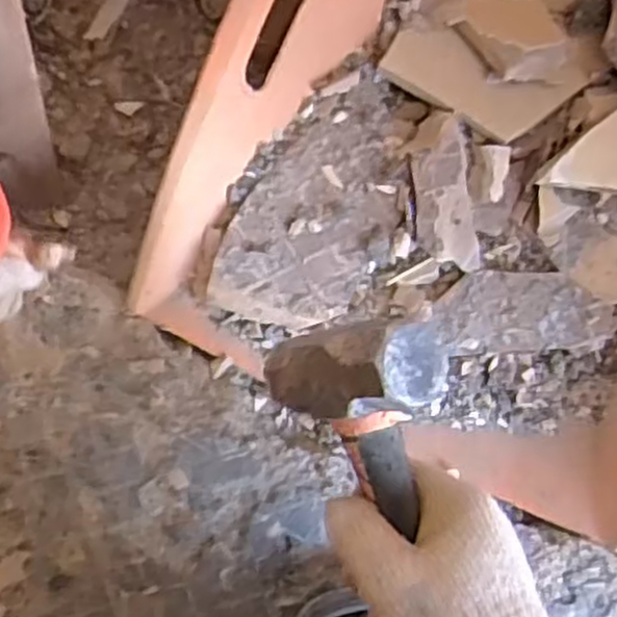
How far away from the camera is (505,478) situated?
529 millimetres

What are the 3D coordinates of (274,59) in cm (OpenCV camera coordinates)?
(-2.0, -15.9, 53.5)

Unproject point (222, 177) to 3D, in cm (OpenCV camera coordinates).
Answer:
(-5.4, -8.3, 53.3)

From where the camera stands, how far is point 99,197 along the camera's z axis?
61.1 centimetres

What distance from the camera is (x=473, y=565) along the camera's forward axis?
0.337 m

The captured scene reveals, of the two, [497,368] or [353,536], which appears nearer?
[353,536]

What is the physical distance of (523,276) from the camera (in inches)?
21.58

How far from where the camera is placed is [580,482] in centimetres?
52.7

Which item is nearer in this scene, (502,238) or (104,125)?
(502,238)

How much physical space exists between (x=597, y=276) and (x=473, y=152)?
12.7 cm

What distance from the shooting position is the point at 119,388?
506 mm

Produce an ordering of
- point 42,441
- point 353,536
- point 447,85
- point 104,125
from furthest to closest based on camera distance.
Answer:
point 104,125 → point 447,85 → point 42,441 → point 353,536

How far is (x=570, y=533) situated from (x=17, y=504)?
0.357m

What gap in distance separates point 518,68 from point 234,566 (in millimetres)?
384

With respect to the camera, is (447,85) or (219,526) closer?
(219,526)

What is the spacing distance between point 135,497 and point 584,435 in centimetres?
30.6

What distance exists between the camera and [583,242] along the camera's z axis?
21.95 inches

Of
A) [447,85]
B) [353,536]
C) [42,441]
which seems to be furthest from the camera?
[447,85]

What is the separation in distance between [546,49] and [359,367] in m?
0.336

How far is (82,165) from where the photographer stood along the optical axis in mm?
614

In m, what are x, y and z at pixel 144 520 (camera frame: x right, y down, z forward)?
(-0.102, 0.134, 0.504)

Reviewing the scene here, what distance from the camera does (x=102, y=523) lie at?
1.649 feet

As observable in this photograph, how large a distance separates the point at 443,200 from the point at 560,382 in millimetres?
151
